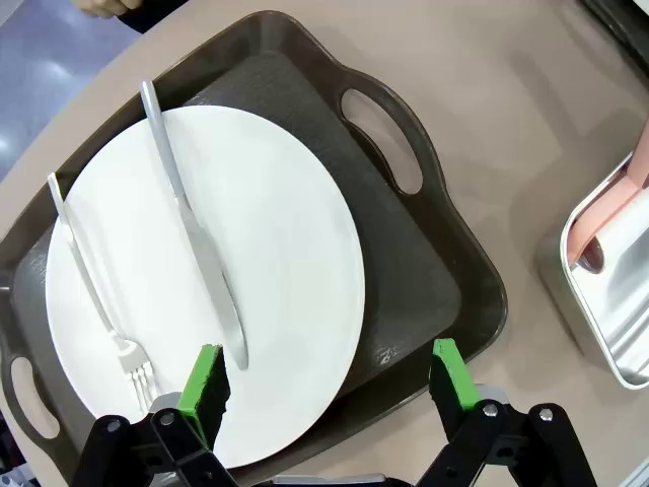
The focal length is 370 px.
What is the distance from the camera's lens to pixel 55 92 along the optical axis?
4.057 ft

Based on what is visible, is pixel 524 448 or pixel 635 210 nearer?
pixel 524 448

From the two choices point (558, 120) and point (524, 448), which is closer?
point (524, 448)

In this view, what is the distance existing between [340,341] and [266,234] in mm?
83

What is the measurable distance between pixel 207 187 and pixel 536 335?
0.254m

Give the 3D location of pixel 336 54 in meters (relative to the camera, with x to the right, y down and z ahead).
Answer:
(0.010, -0.154, 0.264)

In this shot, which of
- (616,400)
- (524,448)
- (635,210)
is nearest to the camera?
(524,448)

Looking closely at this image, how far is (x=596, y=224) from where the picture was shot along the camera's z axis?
173 millimetres

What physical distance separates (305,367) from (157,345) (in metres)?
0.115

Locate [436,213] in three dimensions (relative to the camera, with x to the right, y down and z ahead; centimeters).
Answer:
(7.0, -2.2, 22.2)

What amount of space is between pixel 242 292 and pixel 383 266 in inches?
3.79

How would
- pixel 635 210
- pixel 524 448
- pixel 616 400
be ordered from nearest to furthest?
pixel 524 448 < pixel 635 210 < pixel 616 400

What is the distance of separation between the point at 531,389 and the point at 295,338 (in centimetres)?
17.0

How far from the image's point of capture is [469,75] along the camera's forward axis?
0.815 ft

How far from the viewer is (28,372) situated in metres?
0.270

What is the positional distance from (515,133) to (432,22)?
11.6 cm

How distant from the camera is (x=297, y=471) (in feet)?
0.762

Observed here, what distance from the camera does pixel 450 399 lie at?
106mm

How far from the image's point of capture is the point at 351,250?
220mm

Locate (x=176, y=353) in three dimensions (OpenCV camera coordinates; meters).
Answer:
(-0.107, 0.076, 0.246)

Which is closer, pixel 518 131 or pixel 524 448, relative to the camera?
pixel 524 448

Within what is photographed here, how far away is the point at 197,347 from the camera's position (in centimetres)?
24.2

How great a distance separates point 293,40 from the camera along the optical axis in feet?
0.823
